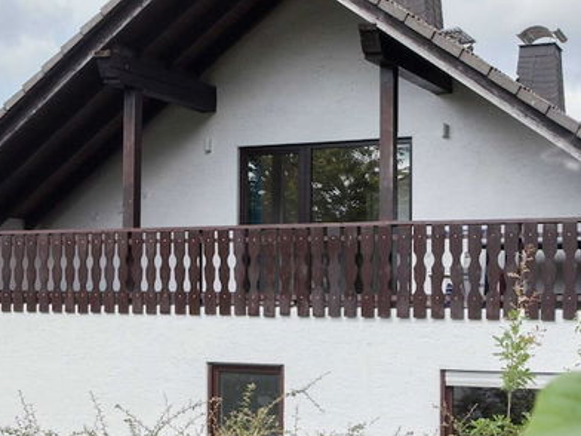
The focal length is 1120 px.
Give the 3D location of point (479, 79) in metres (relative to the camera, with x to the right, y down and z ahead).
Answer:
(1.48, -1.08, 8.79)

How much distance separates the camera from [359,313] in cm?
937

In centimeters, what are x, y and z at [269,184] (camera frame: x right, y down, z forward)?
(-21, -33, 1119)

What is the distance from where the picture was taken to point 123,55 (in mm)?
9916

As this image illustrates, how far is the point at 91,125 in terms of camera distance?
37.4 ft

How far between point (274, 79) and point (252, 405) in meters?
3.27

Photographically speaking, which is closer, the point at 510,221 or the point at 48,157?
the point at 510,221

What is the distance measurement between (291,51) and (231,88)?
0.71 metres

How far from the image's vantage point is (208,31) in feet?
35.6

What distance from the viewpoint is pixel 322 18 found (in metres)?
11.0

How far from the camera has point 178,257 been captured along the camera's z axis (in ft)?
33.3

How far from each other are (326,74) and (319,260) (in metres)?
2.24

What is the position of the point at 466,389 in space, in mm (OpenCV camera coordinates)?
(1428, 1392, 9155)

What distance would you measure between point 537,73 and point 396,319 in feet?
17.7

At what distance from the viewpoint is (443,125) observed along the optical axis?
10265 mm

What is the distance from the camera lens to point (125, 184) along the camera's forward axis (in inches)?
401

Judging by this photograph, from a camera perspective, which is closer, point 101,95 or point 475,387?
point 475,387

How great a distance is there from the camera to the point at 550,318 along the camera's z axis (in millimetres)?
8645

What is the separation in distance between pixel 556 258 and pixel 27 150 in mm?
5341

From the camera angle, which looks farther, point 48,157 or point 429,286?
point 48,157

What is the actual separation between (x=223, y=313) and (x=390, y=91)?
2450 millimetres
